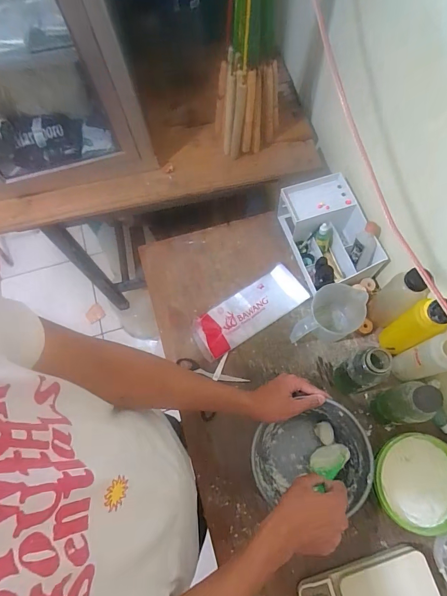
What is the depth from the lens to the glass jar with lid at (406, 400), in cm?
61.0
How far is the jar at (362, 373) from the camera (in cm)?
64.1
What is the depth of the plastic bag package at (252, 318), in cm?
75.7
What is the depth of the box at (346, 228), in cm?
79.0
